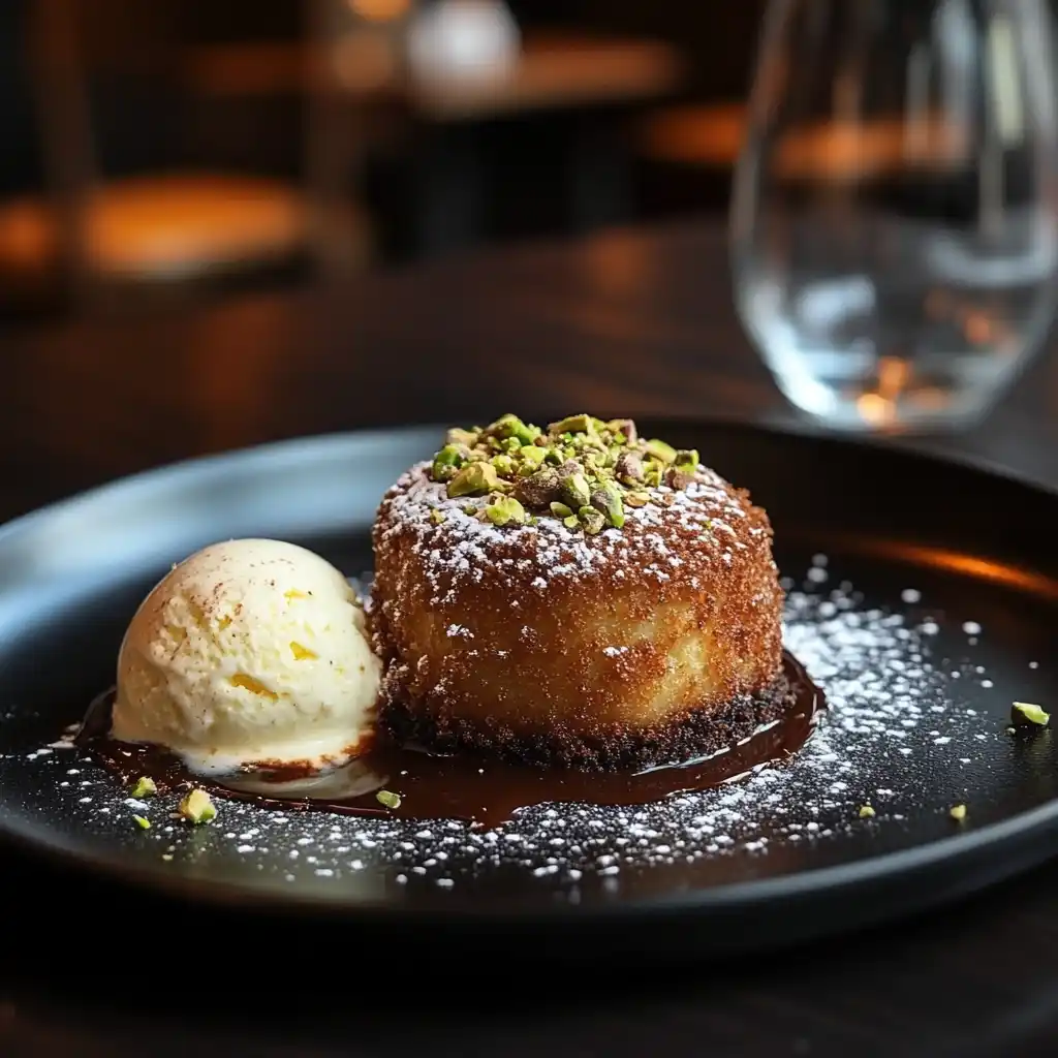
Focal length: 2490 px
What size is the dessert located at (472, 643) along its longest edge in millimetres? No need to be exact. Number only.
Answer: 129
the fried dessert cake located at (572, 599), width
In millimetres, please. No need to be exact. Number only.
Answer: 75
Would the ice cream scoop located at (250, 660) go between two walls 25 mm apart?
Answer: no
